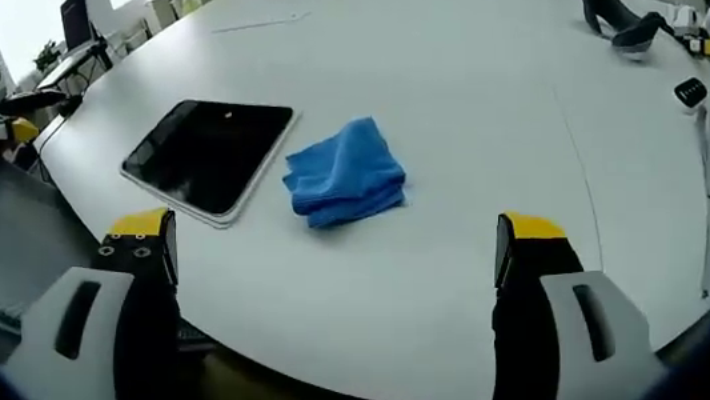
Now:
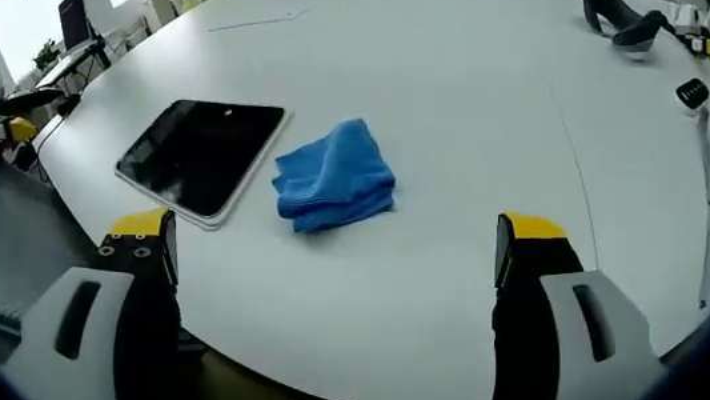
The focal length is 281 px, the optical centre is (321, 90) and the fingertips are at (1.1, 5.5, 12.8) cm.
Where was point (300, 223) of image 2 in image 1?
[314, 218]
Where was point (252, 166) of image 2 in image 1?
[262, 164]
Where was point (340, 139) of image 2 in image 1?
[350, 138]
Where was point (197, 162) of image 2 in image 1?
[201, 162]
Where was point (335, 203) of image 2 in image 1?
[347, 198]
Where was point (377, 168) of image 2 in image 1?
[387, 165]
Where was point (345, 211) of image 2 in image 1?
[357, 206]
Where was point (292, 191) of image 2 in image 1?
[304, 188]
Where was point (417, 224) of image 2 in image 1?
[424, 221]
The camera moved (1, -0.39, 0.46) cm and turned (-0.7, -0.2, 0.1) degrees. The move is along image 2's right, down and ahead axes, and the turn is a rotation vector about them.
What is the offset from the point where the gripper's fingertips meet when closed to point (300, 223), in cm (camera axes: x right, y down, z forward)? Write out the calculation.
Same point in image 1: (314, 218)
Lens distortion: too large to triangulate
Depth by eye ≈ 18.2 cm
Right of the camera ≈ -1.5 cm
Down from the camera ≈ 9.4 cm
From the fingertips = (right, down, depth) − fingertips = (-1.5, 9.4, 18.2) − (1.1, 5.5, 12.8) = (-2.6, 3.9, 5.4) cm
If I closed now, would that point be between the fingertips? no
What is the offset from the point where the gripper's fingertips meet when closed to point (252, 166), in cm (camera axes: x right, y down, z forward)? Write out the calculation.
Same point in image 1: (262, 164)
Lens distortion: too large to triangulate
Depth by eye ≈ 26.1 cm
Right of the camera ≈ -6.8 cm
Down from the camera ≈ 7.4 cm
From the fingertips = (right, down, depth) − fingertips = (-6.8, 7.4, 26.1) − (1.1, 5.5, 12.8) = (-7.9, 1.9, 13.3) cm
If I closed now, would that point be between the fingertips? no
